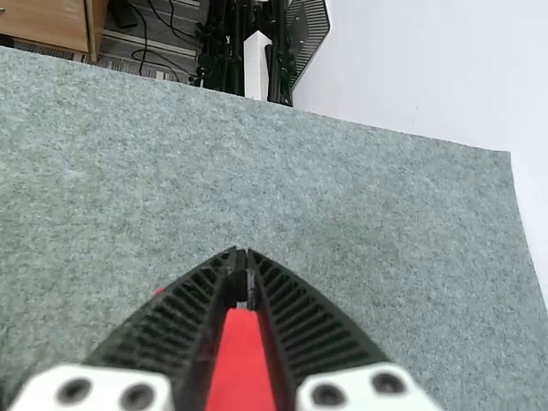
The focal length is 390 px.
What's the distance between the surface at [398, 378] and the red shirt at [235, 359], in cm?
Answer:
20.9 cm
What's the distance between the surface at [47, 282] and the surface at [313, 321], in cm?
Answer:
24.2 cm
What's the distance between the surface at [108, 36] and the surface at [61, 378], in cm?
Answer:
135.7 cm
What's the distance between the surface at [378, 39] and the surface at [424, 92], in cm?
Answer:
20.8 cm
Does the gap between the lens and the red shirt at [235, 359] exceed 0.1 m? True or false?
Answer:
true
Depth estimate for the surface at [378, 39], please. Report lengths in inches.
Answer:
29.4 in
